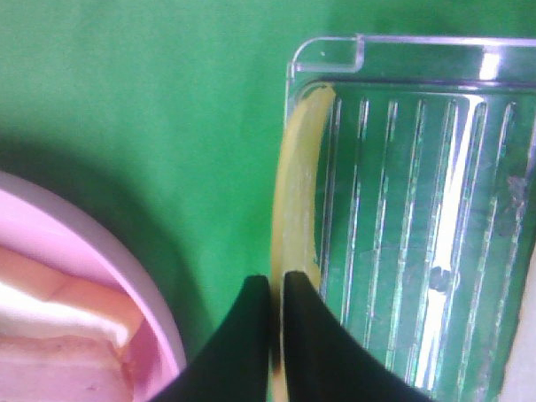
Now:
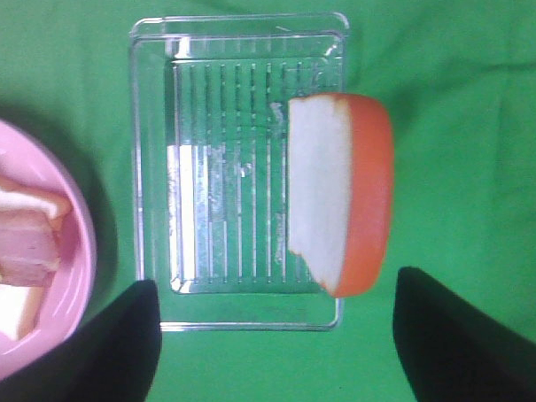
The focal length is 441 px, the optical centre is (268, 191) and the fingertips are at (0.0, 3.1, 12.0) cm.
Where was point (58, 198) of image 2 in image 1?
[127, 311]
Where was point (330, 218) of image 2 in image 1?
out of view
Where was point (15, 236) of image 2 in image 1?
[62, 374]
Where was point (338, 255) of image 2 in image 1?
out of view
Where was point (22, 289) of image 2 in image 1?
out of view
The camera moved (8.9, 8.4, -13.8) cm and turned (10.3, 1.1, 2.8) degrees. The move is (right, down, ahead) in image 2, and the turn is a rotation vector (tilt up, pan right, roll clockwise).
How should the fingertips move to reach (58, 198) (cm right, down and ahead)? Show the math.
Match in image 1: (127, 311)
Lens distortion: small
Without the rotation = (127, 311) rotated by (-10.3, -1.1, -2.8) degrees = (116, 410)
Disparity in y = 410 - 198 = 212 px
Pixels from centre = 410 - 191 = 219 px
Depth = (focal length * move down - pixels from centre * move ahead) / disparity = (441 * 8.4 - 219 * (-13.8)) / 212 = (3704.4 - (-3022.2)) / 212 = 6726.6 / 212 = 31.7 cm
Right of the camera = (x - centre x) * depth / focal length = (58 - 268) * 31.7 / 441 = -15.1 cm
Down from the camera = (y - centre y) * depth / focal length = (198 - 191) * 31.7 / 441 = 0.5 cm
Offset = (right, down, depth) - fingertips = (-15.1, 0.5, 31.7) - (0.0, 3.1, 12.0) = (-15.1, -2.6, 19.7) cm
Would closing now pinch that exact spot? no
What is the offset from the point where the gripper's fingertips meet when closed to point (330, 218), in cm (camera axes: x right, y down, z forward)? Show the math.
Match in image 1: out of view, so can't triangulate
Depth: about 20.8 cm
Right of the camera = (x - centre x) * depth / focal length = (330 - 268) * 20.8 / 441 = 2.9 cm
Down from the camera = (y - centre y) * depth / focal length = (218 - 191) * 20.8 / 441 = 1.3 cm
Offset = (right, down, depth) - fingertips = (2.9, 1.3, 20.8) - (0.0, 3.1, 12.0) = (2.9, -1.8, 8.8) cm
Would closing now pinch that exact spot? no
